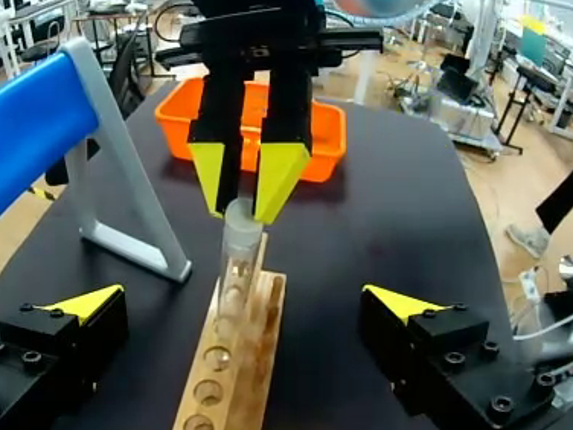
Prompt: how far away is point (172, 240) from the camera in this shot
A rough figure will do.
Response: From the lens, point (172, 240) is about 316 millimetres away.

Prompt: Looking at this photo, would you say point (300, 145) is nearer to the camera than the rack @ (223, 385)?
Response: yes

Prompt: Taking depth into account, what's the distance between the rack @ (223, 385) and point (393, 87)? A rough figure will do.
Response: Measured point to point, the rack @ (223, 385) and point (393, 87) are 2735 millimetres apart.

Prompt: Is point (93, 127) less than 300 millimetres from the camera?
Response: yes

